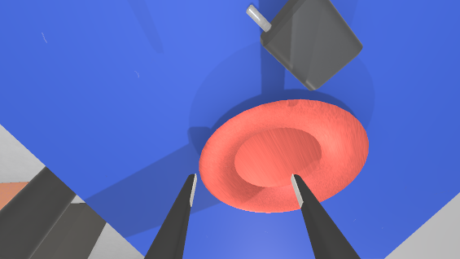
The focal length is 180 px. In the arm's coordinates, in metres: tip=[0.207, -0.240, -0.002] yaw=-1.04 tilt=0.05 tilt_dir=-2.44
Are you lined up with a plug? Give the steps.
Plug: pixel (308, 34)
Where the gripper would land: (241, 146)
Offset right in the image ≈ 0.030 m
Offset up in the image ≈ 0.093 m
Image right, in the arm's axes = (cos(yaw), sin(yaw)) = (cos(-1.04), sin(-1.04)) = (0.506, -0.862)
Image up, in the arm's axes = (-sin(yaw), cos(yaw)) = (0.862, 0.506)
Move = offset right * image right + offset up * image up = 0.030 * (0.506, -0.862) + 0.093 * (0.862, 0.506) = (0.095, 0.021) m
Target = tip + move = (0.207, -0.240) + (0.095, 0.021) = (0.302, -0.219) m
Length of the move = sqrt(0.095^2 + 0.021^2) = 0.097 m
Lined up (within 0.02 m)? 0.097 >= 0.02, so no
